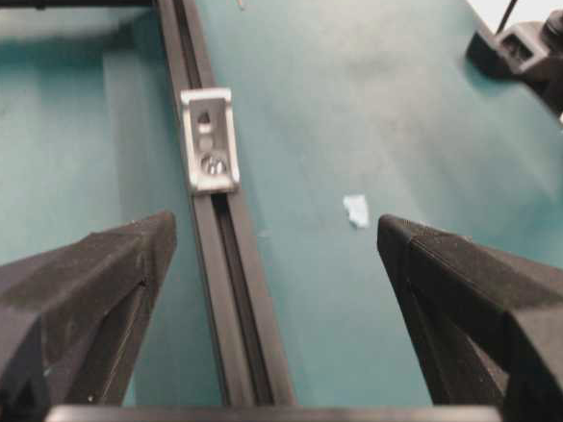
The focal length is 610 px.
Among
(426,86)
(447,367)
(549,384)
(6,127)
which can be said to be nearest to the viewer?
(549,384)

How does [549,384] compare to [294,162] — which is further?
[294,162]

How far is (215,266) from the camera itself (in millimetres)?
208

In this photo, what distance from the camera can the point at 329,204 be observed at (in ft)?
0.939

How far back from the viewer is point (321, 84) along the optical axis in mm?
348

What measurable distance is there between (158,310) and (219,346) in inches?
2.11

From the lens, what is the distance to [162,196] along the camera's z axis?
273 mm

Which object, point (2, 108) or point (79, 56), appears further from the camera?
point (79, 56)

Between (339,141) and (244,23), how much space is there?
0.377 ft

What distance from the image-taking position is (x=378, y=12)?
0.409 m

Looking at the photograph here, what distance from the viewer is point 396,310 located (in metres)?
0.252

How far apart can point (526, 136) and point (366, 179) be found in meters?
0.106

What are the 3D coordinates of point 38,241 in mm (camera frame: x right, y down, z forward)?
(-100, 13, 248)

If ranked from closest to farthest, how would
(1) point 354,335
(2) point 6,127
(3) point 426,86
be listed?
(1) point 354,335
(2) point 6,127
(3) point 426,86

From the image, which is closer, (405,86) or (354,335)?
(354,335)

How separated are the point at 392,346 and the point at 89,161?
6.23 inches

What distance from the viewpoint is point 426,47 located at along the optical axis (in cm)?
38.8

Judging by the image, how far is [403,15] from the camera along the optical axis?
41.0 centimetres

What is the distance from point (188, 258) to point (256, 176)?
0.060m

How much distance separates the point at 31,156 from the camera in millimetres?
279

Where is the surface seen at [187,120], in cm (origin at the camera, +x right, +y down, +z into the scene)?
(-3.5, -3.4, 22.6)

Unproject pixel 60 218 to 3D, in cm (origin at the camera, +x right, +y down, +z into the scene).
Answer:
(-9.4, 0.3, 25.8)

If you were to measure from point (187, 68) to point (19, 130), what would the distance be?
86 millimetres
